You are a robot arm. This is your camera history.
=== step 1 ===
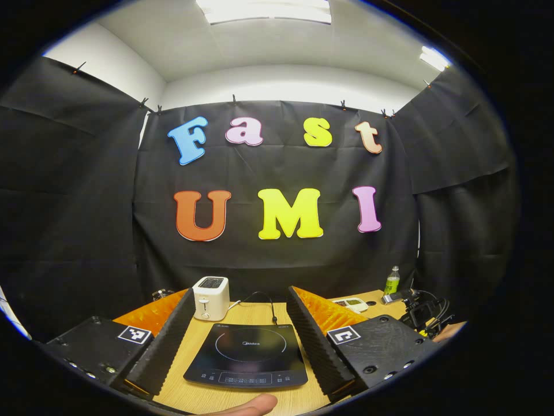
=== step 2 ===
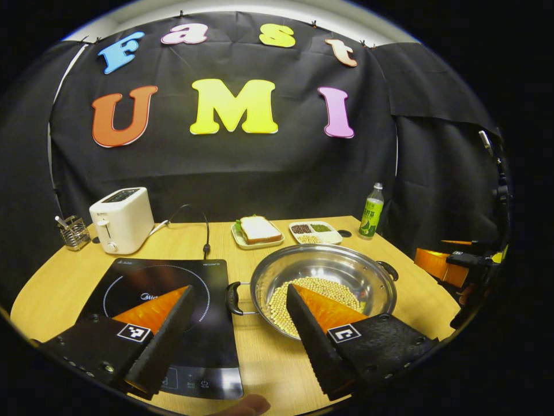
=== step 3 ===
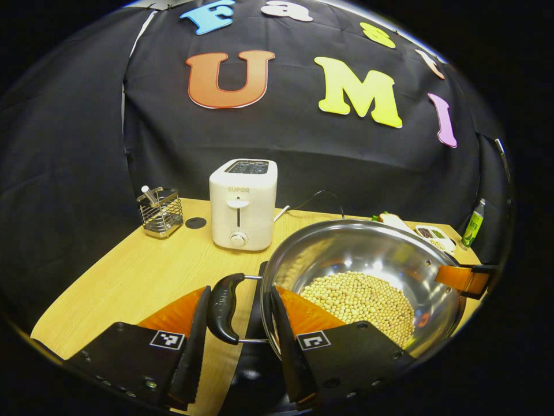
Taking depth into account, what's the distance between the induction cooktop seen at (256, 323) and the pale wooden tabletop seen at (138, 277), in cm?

Somewhere around 21.2 cm.

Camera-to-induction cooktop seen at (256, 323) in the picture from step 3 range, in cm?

16.1 cm.

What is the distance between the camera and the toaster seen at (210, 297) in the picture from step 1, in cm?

54.3 cm or so.

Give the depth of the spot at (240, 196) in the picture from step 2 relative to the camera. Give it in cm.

Looks like 72.1 cm.

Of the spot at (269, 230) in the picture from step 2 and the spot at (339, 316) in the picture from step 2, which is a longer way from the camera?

The spot at (269, 230) in the picture from step 2.

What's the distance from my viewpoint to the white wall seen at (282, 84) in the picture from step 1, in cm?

The white wall seen at (282, 84) in the picture from step 1 sits about 145.5 cm away.

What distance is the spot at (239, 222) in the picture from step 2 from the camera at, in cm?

58.2 cm.

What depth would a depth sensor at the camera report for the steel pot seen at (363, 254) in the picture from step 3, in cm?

The depth is 24.5 cm.

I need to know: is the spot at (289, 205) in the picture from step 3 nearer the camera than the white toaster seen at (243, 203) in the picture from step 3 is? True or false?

false

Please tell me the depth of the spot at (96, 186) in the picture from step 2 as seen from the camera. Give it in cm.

It's 47.6 cm away.

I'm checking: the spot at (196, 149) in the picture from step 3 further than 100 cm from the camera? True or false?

false

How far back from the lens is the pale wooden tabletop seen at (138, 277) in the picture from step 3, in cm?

Around 21.7 cm.

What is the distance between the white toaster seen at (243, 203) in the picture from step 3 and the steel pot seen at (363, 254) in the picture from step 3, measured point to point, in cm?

20.7 cm

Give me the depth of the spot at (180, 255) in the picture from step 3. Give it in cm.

That's 29.7 cm.

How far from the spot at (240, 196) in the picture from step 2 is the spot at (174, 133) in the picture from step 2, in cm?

That's roughly 39.4 cm.

